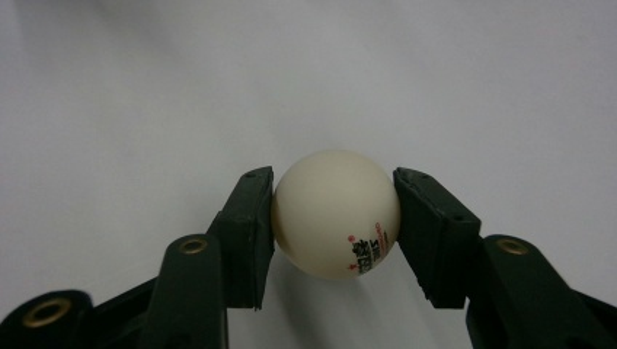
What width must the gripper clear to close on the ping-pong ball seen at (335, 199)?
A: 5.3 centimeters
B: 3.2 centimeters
B

